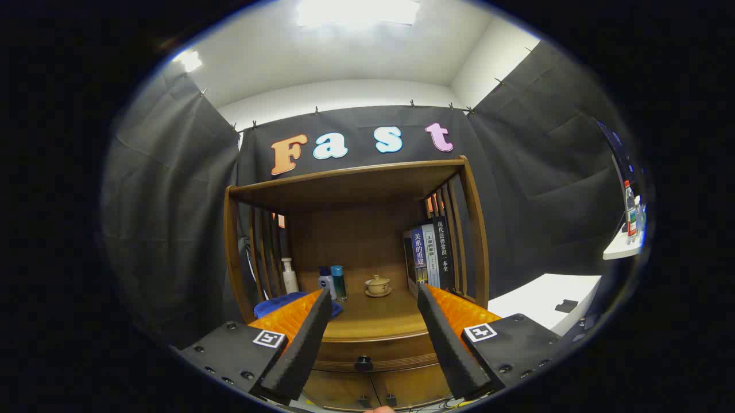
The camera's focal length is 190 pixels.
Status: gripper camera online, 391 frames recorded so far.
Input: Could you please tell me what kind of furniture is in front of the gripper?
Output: A wooden shelf cabinet
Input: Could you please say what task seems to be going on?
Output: The gripper seems to be approaching a wooden cabinet, perhaps to handle something in it.
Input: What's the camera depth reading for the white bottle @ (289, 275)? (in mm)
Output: about 564 mm
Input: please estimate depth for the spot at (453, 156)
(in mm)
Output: about 1234 mm
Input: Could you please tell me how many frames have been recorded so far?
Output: 391 frames
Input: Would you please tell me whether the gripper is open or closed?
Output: It is open
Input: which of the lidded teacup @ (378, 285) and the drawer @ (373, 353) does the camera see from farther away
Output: the lidded teacup
